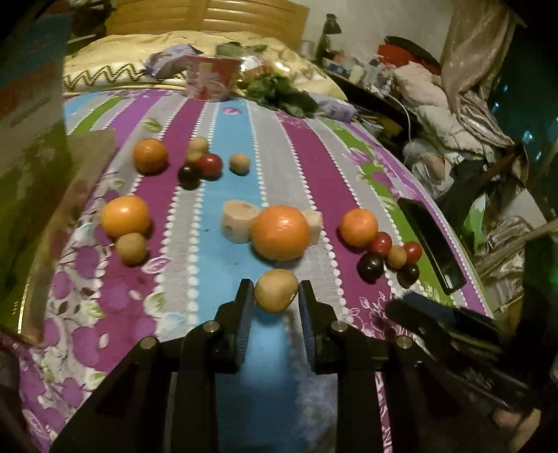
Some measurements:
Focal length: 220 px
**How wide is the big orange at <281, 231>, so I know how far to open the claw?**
4.4cm.

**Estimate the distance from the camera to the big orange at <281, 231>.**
14.5cm.

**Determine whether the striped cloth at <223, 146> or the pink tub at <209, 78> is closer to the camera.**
The striped cloth.

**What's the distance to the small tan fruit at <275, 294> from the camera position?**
11.5cm.

